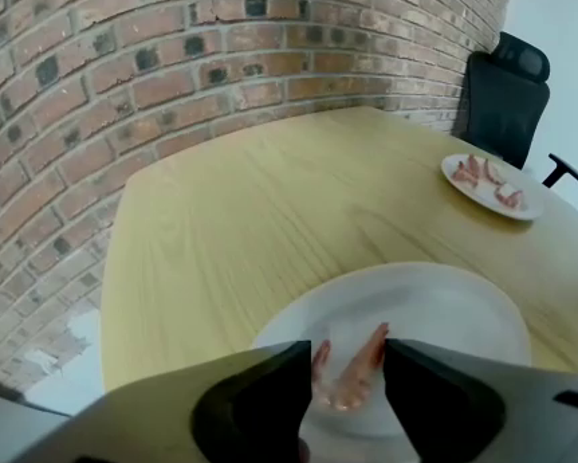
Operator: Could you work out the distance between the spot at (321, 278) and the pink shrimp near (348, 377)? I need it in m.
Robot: Approx. 0.070 meters
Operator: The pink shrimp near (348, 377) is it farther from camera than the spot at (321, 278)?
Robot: No
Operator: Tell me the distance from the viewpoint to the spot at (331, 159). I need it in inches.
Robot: Approx. 10.9 inches
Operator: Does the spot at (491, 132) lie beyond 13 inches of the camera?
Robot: Yes
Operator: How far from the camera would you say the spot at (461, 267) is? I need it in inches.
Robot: Approx. 4.8 inches
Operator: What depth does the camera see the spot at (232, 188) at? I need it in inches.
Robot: Approx. 10.0 inches
